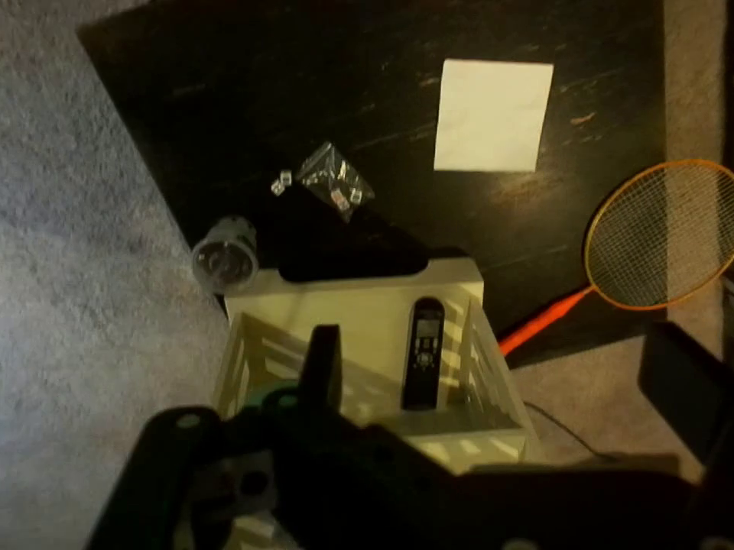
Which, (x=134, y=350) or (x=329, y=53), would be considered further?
(x=134, y=350)

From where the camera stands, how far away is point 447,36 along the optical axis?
0.789 meters

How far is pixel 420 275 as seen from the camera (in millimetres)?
931

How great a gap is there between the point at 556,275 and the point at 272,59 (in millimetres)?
599

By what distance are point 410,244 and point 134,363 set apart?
92.0cm

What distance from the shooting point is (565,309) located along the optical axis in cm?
103.4

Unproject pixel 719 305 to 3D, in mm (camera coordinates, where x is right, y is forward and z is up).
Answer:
(965, 1500, -85)

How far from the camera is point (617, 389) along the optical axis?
5.724 ft

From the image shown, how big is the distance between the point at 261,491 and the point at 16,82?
4.162 feet

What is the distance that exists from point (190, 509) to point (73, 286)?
56.79 inches

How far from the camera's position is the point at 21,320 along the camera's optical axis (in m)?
1.409

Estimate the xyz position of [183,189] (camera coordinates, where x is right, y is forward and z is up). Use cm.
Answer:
(-28.5, 88.6, 13.3)

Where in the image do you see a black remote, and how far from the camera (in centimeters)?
[423,355], 93.1 centimeters

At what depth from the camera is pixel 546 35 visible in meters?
0.795

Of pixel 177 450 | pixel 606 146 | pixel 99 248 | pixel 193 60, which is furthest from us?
pixel 99 248

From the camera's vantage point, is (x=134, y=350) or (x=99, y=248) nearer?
(x=99, y=248)

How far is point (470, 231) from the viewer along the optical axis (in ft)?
3.106

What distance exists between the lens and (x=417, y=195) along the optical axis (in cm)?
91.0
